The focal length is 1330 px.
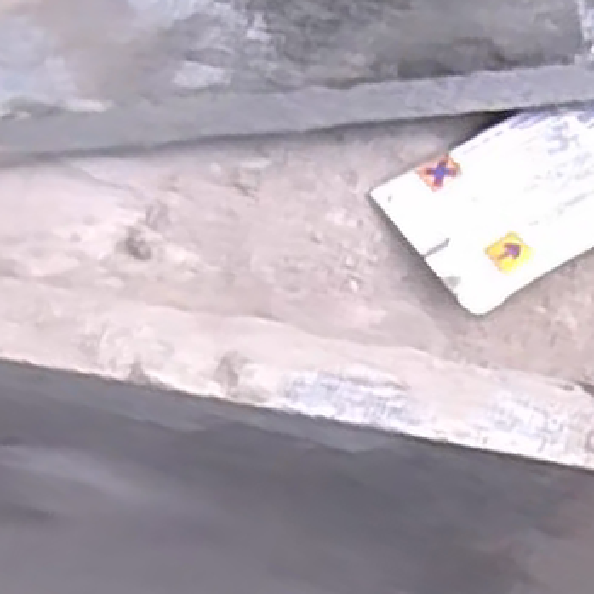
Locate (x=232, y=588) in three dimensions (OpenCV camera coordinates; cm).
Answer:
(-6.2, 28.5, 134.0)

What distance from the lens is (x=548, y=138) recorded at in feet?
1.070

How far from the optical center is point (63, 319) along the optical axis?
10.70 inches

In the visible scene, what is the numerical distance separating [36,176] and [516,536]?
1084mm

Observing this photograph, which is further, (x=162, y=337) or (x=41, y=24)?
(x=41, y=24)

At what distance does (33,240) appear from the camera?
0.329 m

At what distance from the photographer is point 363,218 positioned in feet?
1.078

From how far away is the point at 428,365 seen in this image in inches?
10.72

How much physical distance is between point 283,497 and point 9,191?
103.7cm

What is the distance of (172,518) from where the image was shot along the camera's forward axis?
132.9 cm

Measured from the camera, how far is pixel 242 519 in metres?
1.343

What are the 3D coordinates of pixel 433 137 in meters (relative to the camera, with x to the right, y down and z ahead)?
(0.035, -0.041, 0.336)

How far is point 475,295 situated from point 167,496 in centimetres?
106.0

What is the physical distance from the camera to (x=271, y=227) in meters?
0.327

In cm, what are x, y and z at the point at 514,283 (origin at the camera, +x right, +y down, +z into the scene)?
(5.1, -0.3, 30.8)

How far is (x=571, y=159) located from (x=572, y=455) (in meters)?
0.091

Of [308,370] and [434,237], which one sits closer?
[308,370]

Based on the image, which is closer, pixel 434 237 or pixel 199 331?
pixel 199 331

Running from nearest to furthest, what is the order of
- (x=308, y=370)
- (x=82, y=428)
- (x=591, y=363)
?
1. (x=308, y=370)
2. (x=591, y=363)
3. (x=82, y=428)

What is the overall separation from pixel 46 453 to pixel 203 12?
3.409 feet

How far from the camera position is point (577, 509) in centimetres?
135.3

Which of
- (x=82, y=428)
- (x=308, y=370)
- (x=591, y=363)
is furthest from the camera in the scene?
(x=82, y=428)

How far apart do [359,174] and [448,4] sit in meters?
0.049
